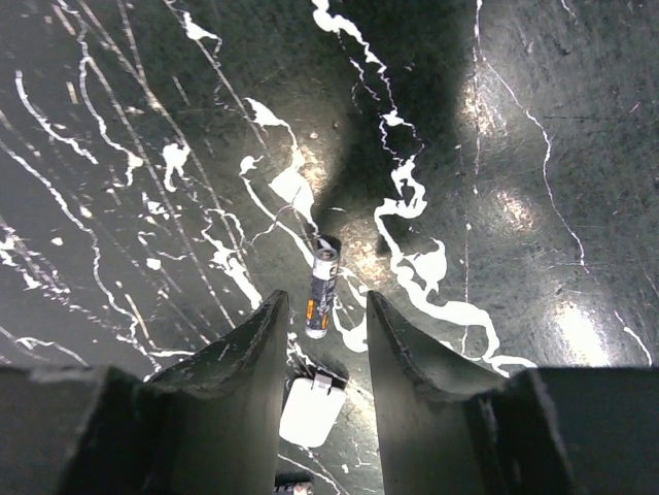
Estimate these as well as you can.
- Is point 23,239 more remote from the camera than point 582,233? Yes or no?
- Yes
- Please verify whether the lens is less than 7 centimeters from point 266,248. Yes or no?
- No
- the depth at point 293,70? Answer in a sentence.
- It's about 13.4 centimeters away.
- How far apart are point 582,233 and point 293,70 in real space, point to point? Tell me briefly.
- Looks like 11.7 centimeters.
- For this image, is point 15,87 less than 8 centimeters away from the camera? Yes or no?
- No
- Work out how far point 486,344 is from the camera's viewpoint. Tell me briefly.
- About 17.8 centimeters.
- Compute the norm of the vector from point 23,239 to point 15,87. Tell me briefly.
- Around 7.5 centimeters.
